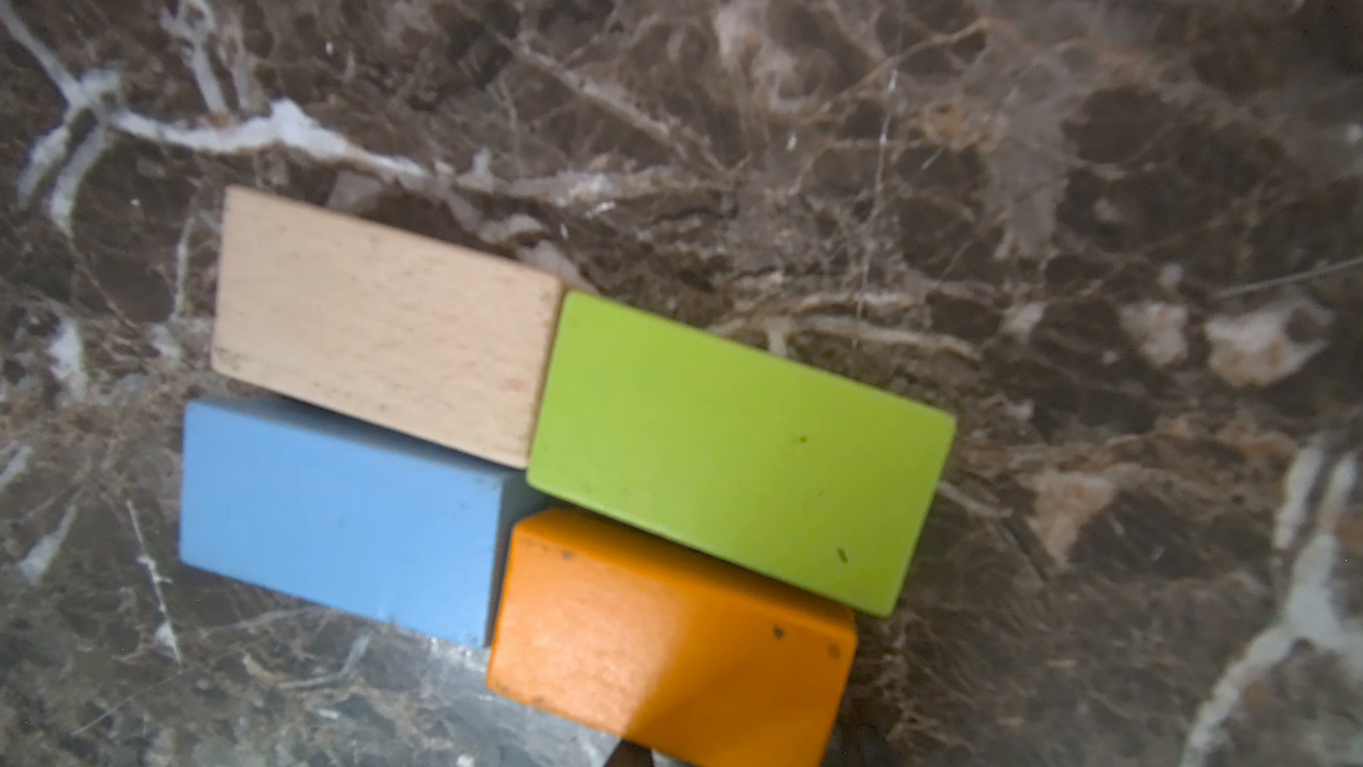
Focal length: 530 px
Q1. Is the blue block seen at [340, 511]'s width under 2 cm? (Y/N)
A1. N

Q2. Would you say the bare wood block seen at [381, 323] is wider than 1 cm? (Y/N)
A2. Y

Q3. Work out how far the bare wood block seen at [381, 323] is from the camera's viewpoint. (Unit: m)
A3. 0.084 m

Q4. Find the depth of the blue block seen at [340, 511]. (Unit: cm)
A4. 8.9 cm

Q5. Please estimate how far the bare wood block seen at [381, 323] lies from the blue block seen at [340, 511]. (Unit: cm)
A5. 3.1 cm

